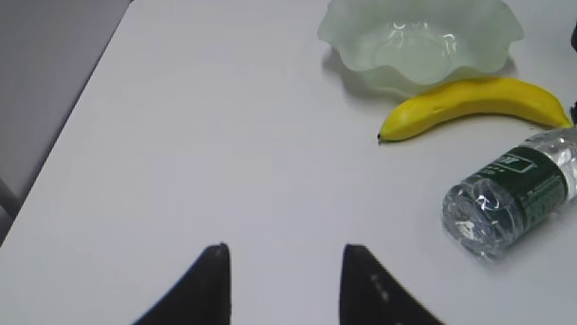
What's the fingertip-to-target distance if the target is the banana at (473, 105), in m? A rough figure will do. Approximately 0.41 m.
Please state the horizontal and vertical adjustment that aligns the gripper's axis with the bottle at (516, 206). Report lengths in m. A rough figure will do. Move the gripper 0.17 m right and 0.09 m down.
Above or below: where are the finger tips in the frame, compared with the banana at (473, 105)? The finger tips appear below the banana at (473, 105) in the frame.
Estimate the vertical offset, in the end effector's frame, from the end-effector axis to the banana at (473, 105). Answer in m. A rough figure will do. Move the gripper 0.05 m down.
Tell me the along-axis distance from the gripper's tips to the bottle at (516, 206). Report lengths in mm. Roughly 207 mm ahead of the tips.
